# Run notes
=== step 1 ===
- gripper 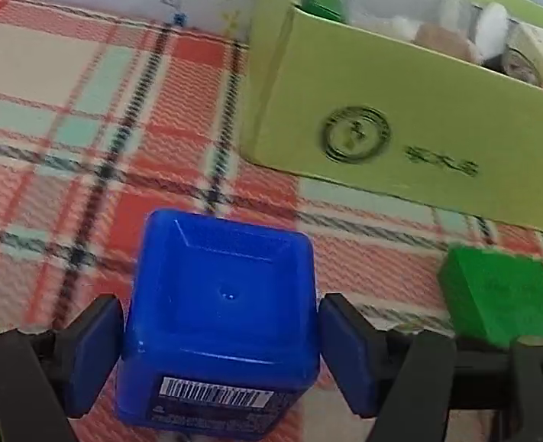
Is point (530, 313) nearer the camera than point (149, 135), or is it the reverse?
Point (530, 313).
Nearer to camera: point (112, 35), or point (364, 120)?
Point (364, 120).
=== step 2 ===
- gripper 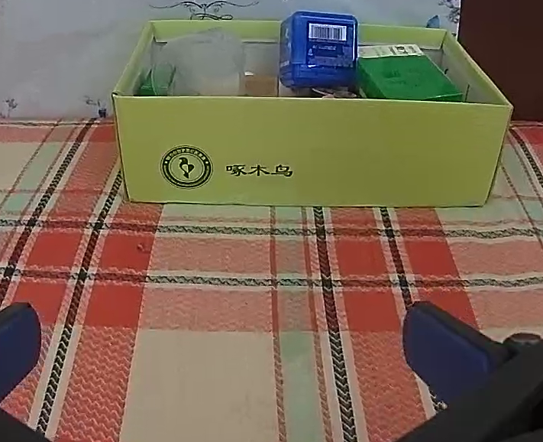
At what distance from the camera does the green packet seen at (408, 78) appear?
0.400 metres.
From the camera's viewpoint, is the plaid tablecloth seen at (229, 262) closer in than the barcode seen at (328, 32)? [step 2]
Yep.
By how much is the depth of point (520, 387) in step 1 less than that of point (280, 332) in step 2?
0.241 metres.
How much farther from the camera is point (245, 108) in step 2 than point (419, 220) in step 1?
0.069 metres.
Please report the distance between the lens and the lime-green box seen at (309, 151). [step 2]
0.390 metres.
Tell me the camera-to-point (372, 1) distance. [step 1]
0.378 metres.
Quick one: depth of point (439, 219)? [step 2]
0.417 metres.
